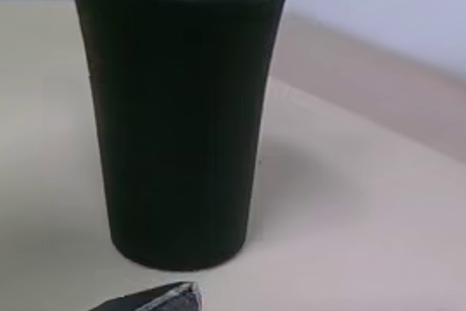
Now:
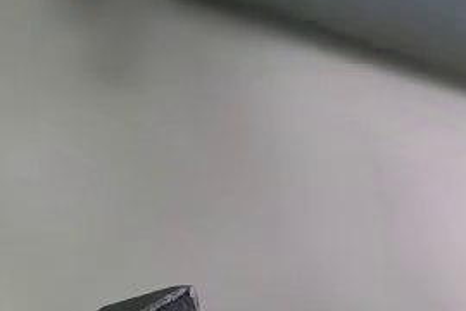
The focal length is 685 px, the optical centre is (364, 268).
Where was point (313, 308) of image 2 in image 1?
out of view
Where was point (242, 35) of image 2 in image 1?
out of view
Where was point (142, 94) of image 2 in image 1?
out of view
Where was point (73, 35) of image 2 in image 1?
out of view
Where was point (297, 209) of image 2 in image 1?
out of view
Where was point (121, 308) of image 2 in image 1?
on the gripper
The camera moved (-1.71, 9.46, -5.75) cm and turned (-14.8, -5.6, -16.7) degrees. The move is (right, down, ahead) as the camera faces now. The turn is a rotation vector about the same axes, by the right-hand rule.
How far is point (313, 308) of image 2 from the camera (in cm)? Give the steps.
Match in image 1: out of view, so can't triangulate
Depth by eye ≈ 17.7 cm
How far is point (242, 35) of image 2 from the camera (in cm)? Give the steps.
Match in image 1: out of view, so can't triangulate
Depth by eye ≈ 24.2 cm
